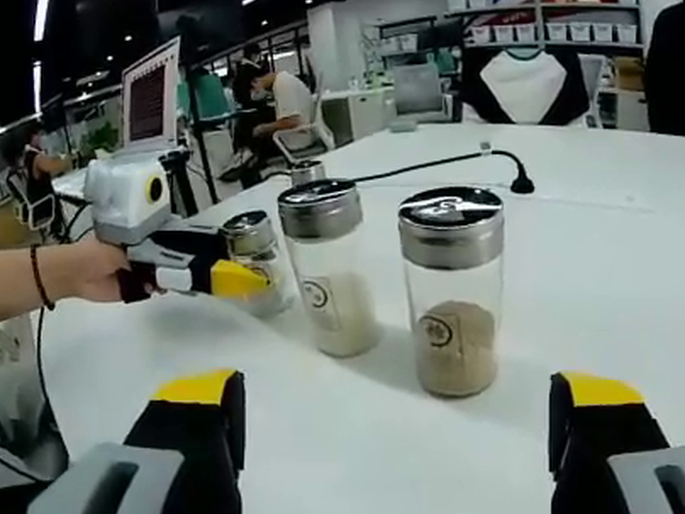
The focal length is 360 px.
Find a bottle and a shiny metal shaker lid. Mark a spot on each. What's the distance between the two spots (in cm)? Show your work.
Bottle: at (251, 238), depth ≈ 27.5 cm
Shiny metal shaker lid: at (451, 226), depth ≈ 15.6 cm
Difference in the image plane ≈ 14.3 cm
Depth difference = 27.5 - 15.6 = 11.9 cm
Distance = √(difference in the image plane² + depth difference²) = √(14.3² + 11.9²) = 18.6 cm
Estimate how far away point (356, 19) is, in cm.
556.9
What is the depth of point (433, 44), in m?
3.712
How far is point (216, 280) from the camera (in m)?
0.258
